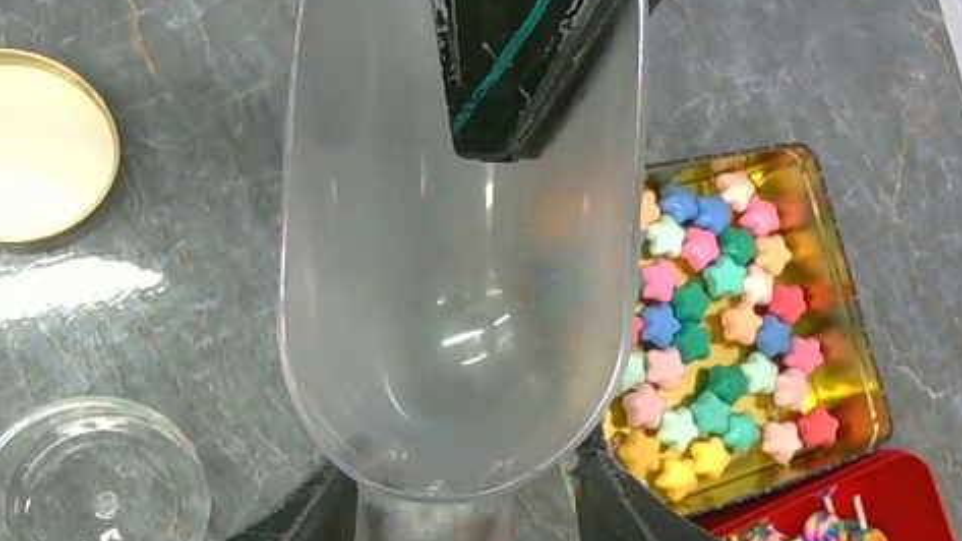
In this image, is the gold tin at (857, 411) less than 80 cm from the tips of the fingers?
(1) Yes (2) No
(1)
